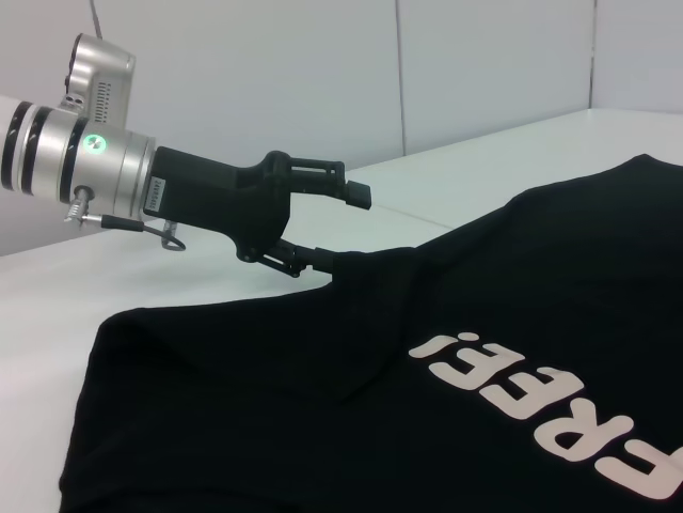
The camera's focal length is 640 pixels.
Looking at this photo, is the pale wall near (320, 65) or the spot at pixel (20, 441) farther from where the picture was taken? That's the pale wall near (320, 65).
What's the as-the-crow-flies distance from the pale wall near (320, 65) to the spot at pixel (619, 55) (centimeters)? Somewhere around 52.5cm.
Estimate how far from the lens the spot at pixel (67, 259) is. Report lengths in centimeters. Depth: 66.4cm.
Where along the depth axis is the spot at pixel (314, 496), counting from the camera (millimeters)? Looks like 298mm.
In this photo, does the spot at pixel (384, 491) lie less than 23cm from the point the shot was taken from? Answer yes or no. no
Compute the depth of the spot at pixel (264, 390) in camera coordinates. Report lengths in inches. Estimated at 15.1in.
